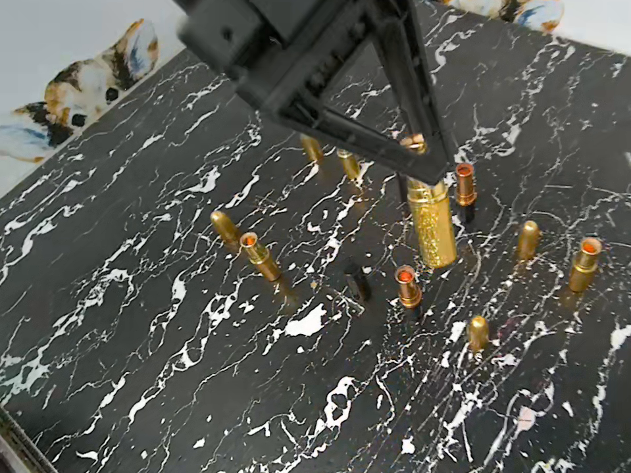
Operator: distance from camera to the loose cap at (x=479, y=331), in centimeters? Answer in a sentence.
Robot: The depth of the loose cap at (x=479, y=331) is 34.9 cm.
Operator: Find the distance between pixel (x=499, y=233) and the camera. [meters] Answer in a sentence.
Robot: The camera is separated from pixel (x=499, y=233) by 0.424 m.
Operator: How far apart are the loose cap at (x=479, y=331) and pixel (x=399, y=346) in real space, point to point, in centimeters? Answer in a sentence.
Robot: The direct distance between the loose cap at (x=479, y=331) and pixel (x=399, y=346) works out to 7.8 cm.
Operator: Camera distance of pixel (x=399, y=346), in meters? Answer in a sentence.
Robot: Measured from the camera, pixel (x=399, y=346) is 0.395 m away.
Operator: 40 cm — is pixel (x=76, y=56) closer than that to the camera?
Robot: nope
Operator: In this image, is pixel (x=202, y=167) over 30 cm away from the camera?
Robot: yep
